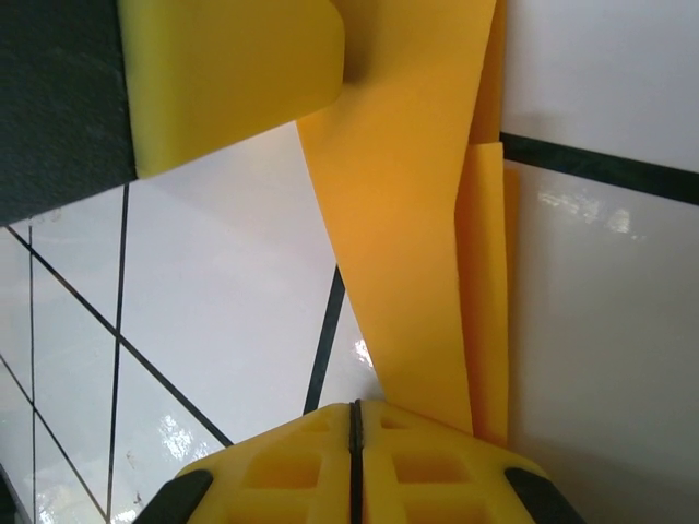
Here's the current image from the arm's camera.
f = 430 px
[INFO] sideways offset of the paper at [404, 218] from fingertips (mm; use signs: + is right): +8
[INFO] fingertip advance needed to reach the paper at [404, 218] (mm): 7
[INFO] Wrist camera up/down from the gripper's centerline toward the paper at [404, 218]: up
